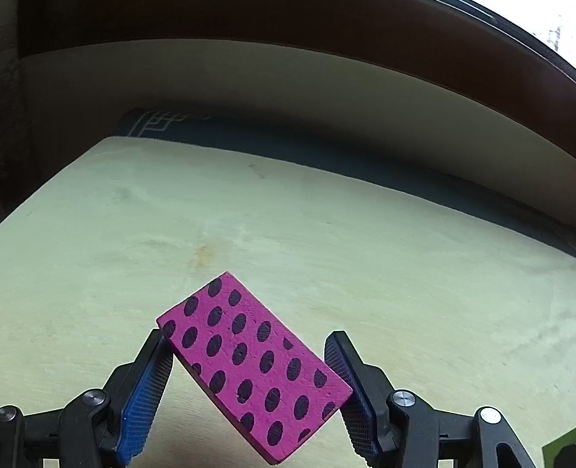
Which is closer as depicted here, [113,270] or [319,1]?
[113,270]

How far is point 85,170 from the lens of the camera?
25.4 cm

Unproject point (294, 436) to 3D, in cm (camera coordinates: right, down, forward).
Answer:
(0.3, 5.0, 6.7)

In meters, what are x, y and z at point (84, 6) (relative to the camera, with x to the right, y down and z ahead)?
(-0.273, -0.338, 0.291)

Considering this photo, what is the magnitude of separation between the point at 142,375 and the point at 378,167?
0.331 meters

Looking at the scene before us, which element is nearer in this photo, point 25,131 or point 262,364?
point 262,364

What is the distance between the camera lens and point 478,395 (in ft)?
0.479

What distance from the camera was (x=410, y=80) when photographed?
336 mm

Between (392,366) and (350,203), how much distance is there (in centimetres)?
15.4

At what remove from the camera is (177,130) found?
329 mm

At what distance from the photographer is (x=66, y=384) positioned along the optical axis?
0.360 feet

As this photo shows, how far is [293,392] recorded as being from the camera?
7.4cm

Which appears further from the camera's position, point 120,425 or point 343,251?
point 343,251

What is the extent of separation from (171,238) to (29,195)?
1.584ft

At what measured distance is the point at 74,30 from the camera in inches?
12.27

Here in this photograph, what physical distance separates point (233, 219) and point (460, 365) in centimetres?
18.6

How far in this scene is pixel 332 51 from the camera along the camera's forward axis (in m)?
0.328
